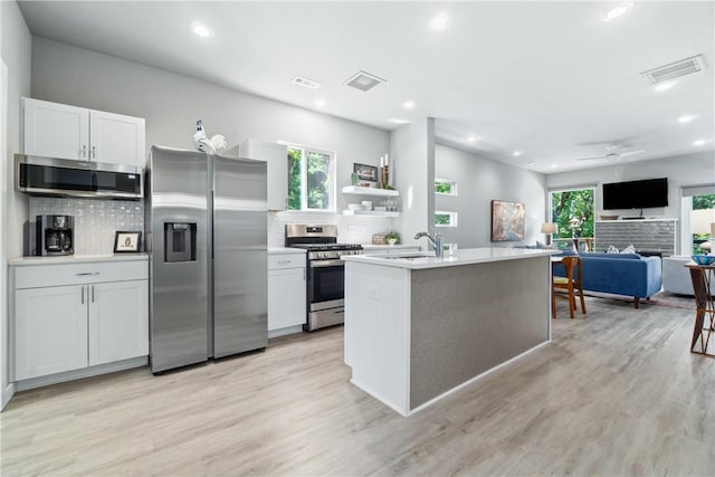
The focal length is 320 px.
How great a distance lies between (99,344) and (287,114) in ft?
10.7

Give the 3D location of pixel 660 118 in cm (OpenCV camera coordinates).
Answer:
(467, -184, 497)

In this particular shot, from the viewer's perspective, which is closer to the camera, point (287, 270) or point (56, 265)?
point (56, 265)

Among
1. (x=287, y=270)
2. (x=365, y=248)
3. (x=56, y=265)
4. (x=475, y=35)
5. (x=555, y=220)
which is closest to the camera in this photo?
(x=56, y=265)

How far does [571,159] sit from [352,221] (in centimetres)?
610

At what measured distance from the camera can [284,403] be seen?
7.21 feet

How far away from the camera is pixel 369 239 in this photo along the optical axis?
17.3 feet

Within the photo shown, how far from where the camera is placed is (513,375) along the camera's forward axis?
8.59ft

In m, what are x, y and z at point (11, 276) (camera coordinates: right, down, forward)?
(-2.41, 0.27, 2.25)

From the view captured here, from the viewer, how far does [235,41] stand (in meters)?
2.96

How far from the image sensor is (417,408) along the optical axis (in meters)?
2.09

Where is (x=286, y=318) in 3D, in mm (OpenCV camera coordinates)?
(-794, 900, 3613)

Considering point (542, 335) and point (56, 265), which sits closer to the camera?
point (56, 265)

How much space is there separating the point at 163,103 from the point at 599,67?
4670 millimetres

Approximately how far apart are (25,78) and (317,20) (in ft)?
8.06

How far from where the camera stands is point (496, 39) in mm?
2936

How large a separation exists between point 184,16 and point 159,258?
1983 mm

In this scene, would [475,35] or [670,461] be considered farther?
[475,35]

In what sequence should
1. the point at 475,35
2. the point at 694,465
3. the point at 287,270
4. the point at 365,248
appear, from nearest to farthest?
1. the point at 694,465
2. the point at 475,35
3. the point at 287,270
4. the point at 365,248

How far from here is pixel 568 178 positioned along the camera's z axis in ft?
30.4

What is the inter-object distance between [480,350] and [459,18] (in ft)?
8.85

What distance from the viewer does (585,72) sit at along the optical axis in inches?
140

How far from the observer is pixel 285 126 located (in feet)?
14.2
